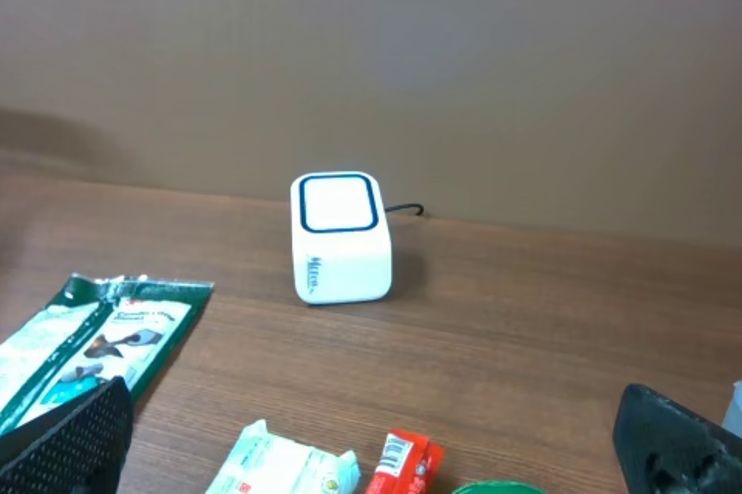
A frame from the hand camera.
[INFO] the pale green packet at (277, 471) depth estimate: 26 centimeters
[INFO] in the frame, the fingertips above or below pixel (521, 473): above
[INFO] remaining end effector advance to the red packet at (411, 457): 12 centimeters
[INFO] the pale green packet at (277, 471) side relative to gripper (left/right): left
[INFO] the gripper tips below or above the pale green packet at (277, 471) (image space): above
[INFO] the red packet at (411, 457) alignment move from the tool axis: right by 2 centimeters, down by 16 centimeters
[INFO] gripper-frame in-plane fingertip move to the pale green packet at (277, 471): left by 5 centimeters, down by 16 centimeters
